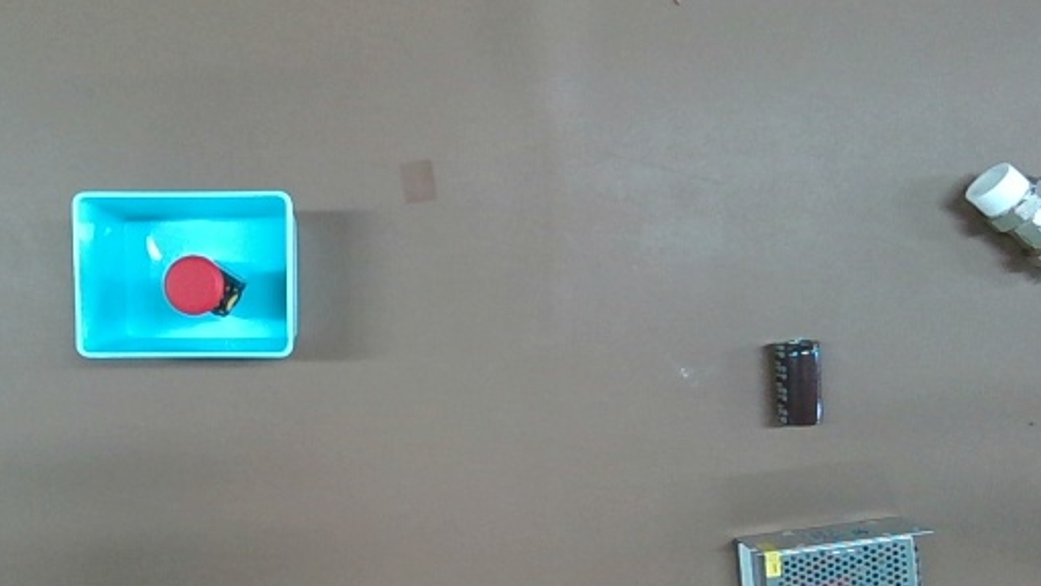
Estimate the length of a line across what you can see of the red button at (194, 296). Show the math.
Physical size ≈ 3.7 cm
Opposite edges: (183, 313), (215, 265)
Size in the image = √((215 − 183)² + (313 − 265)²) = 58 px
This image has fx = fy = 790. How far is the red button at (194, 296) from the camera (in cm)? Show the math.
Distance = focal length × physical size ÷ size in the image = 790 × 3.7 ÷ 58 = 50.4 cm
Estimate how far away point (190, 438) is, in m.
0.595
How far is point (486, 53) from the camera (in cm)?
57.4
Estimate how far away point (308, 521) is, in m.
0.599
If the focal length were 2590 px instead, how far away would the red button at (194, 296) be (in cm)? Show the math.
Distance = focal length × physical size ÷ size in the image = 2590 × 3.7 ÷ 58 = 165.2 cm
